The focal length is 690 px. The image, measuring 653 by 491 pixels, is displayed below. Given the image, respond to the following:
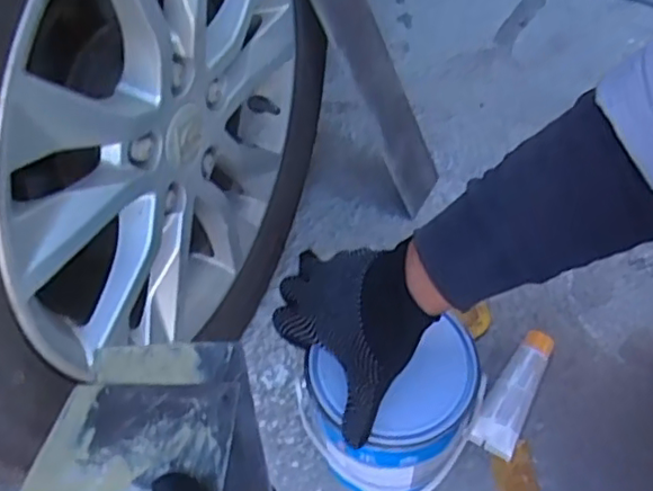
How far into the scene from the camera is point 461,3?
1171 millimetres

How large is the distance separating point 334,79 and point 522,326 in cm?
46.5

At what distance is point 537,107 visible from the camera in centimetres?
102.3

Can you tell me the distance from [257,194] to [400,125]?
0.669ft

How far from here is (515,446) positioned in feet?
2.335

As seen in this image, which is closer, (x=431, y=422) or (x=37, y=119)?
(x=37, y=119)

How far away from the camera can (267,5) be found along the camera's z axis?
674mm

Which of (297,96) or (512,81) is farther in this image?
(512,81)

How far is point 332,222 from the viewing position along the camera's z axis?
0.901 meters

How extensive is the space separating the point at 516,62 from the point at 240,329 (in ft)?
2.073

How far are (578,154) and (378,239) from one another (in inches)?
18.64

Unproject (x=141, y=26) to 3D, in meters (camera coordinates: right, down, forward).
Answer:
(-0.135, -0.160, 0.504)

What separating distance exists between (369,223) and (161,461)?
21.49 inches

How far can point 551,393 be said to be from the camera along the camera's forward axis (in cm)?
74.1

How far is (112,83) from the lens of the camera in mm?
538

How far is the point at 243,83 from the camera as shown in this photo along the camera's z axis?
0.652m

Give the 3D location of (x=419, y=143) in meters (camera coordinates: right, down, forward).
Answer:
(0.119, -0.130, 0.880)

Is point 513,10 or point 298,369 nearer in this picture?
point 298,369

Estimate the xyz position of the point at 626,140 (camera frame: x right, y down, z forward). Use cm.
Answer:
(17.3, -6.1, 39.9)

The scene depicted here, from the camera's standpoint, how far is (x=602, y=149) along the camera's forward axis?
1.347 feet

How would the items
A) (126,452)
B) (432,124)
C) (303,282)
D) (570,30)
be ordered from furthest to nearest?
(570,30) > (432,124) > (303,282) > (126,452)

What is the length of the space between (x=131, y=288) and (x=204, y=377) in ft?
0.625

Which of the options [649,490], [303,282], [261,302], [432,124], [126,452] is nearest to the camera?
[126,452]
